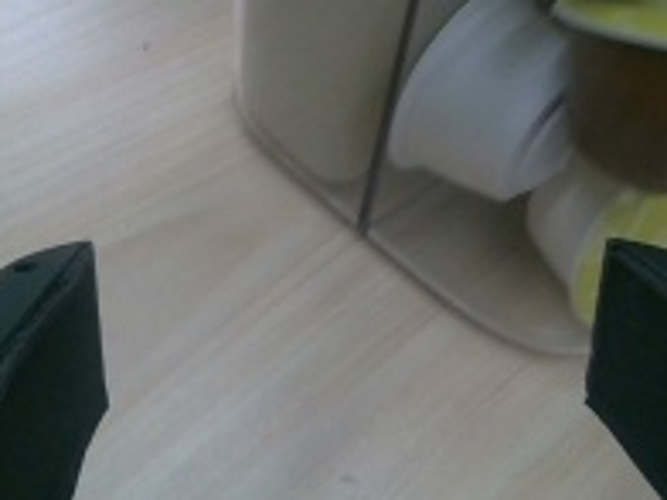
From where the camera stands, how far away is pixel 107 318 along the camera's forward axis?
0.189 metres

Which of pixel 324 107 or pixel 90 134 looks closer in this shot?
pixel 324 107

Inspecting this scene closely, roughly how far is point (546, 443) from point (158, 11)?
0.658 ft

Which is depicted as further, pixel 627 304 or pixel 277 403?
pixel 277 403

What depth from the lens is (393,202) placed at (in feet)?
0.738

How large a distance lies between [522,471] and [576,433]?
0.019 m

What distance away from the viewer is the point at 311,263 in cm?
20.9

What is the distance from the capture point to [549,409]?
0.192 metres

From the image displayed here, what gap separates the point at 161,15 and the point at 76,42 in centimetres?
3.4

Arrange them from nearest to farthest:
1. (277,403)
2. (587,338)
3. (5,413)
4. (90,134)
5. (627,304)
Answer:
(5,413) < (627,304) < (277,403) < (587,338) < (90,134)

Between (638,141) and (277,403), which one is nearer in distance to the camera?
(638,141)

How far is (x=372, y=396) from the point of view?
0.187 metres

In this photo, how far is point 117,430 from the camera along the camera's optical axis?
171mm

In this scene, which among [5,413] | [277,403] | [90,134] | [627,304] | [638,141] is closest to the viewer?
[5,413]

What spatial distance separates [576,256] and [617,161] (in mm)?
35

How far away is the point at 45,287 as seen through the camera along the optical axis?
8.3 centimetres

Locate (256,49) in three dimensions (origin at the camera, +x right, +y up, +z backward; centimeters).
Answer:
(-2.2, 5.8, -21.2)

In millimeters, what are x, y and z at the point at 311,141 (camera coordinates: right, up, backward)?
(-7, 32, -216)

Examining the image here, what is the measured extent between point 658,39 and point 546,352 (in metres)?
0.094

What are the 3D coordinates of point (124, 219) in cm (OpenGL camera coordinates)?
(-6.1, 0.9, -21.0)

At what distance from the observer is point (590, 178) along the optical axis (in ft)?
0.582

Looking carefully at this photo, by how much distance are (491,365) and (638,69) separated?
86 millimetres

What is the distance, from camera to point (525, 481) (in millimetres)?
179
